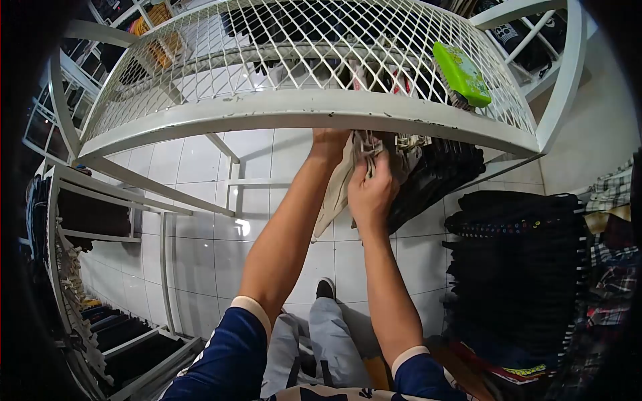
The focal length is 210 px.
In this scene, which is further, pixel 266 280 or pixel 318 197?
pixel 318 197

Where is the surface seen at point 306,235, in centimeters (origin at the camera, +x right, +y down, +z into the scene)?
(-4.0, 5.5, 30.6)

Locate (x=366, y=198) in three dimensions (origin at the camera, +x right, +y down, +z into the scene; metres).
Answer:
(0.051, -0.002, 0.307)

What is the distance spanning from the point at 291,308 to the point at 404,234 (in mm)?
898

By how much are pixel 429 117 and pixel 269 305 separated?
321 millimetres

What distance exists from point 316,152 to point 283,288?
0.696 feet

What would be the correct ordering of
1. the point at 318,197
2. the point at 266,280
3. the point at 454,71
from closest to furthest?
the point at 454,71
the point at 266,280
the point at 318,197

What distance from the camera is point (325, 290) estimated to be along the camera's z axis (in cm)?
116.5

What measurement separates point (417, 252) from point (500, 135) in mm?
1180

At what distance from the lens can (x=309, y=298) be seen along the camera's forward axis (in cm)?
111.6

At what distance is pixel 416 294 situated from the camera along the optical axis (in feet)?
4.110

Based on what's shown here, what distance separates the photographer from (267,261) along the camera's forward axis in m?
0.270

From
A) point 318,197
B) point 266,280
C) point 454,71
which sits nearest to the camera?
point 454,71

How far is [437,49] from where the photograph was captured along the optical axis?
196 mm

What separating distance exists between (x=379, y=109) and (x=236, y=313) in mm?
300

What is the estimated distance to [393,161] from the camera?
41.9cm

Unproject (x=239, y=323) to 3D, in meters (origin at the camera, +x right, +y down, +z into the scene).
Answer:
(-0.118, 0.157, 0.205)

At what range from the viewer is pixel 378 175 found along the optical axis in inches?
12.04

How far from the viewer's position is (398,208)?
49.1cm

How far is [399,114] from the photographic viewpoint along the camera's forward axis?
0.643 ft

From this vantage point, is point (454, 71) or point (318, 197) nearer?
point (454, 71)

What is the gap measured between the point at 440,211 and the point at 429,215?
0.108 metres
